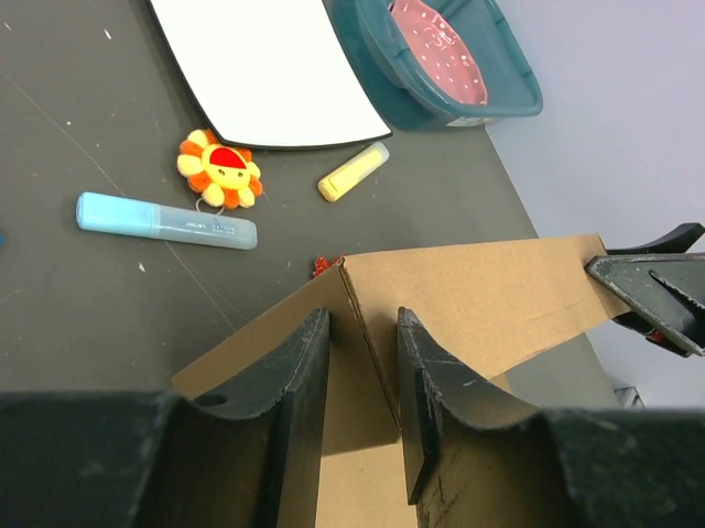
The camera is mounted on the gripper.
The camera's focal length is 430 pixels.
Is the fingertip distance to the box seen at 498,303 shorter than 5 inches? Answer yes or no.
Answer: yes
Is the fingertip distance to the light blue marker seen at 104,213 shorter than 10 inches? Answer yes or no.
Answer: yes
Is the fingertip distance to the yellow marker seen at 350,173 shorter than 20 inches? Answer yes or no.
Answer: yes
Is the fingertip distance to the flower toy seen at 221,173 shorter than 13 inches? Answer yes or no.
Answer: yes
